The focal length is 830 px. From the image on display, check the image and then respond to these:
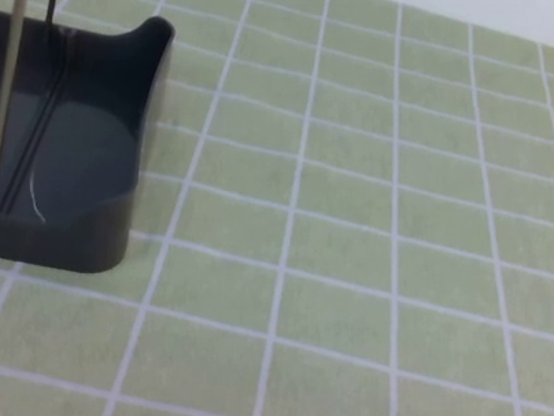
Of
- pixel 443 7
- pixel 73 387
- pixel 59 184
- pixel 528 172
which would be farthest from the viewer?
pixel 443 7

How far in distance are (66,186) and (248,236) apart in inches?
3.35

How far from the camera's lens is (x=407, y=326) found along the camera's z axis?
0.358 metres

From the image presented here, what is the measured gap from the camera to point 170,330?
32.6 cm

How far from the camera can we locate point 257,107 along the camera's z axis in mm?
458

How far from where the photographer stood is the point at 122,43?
0.423m

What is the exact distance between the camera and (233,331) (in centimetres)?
33.3

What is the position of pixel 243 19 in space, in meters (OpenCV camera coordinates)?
(-0.021, -0.118, 0.528)

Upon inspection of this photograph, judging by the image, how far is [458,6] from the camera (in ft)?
1.958

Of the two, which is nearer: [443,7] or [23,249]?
[23,249]

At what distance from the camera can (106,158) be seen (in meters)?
0.397

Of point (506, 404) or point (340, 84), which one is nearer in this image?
point (506, 404)

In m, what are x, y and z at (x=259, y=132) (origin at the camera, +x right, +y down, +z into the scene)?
(-0.009, -0.040, 0.441)

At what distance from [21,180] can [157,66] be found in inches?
3.77

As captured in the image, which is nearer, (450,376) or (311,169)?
(450,376)

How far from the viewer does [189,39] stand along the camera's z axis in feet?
1.622

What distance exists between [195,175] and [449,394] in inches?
6.17

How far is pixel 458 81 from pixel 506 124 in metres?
0.046

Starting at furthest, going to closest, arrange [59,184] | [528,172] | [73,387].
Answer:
[528,172] > [59,184] > [73,387]

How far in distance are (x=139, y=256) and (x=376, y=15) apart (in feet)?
0.982

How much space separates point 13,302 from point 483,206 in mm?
244

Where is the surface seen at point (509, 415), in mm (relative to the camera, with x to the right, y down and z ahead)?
(94, 84, 335)

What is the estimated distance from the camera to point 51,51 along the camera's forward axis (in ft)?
1.405
